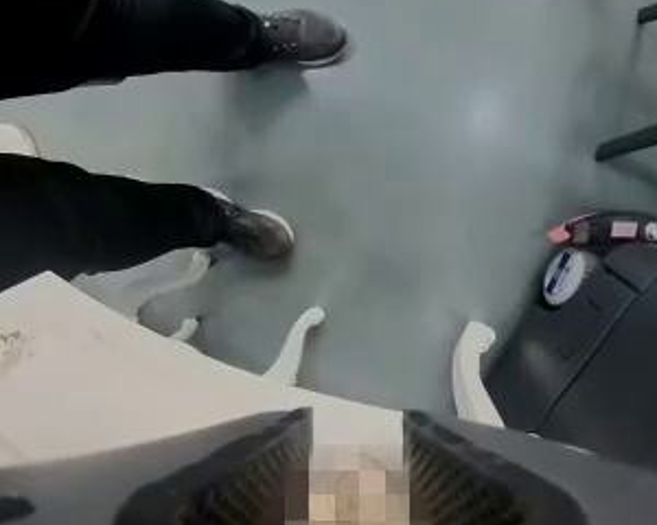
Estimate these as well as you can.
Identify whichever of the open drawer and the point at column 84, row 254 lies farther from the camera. I'd need a view that shows the open drawer, and this one doesn't.
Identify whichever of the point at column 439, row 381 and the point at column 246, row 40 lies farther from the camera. the point at column 439, row 381
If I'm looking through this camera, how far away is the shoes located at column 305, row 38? approx. 59.5 centimetres
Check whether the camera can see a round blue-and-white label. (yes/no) yes
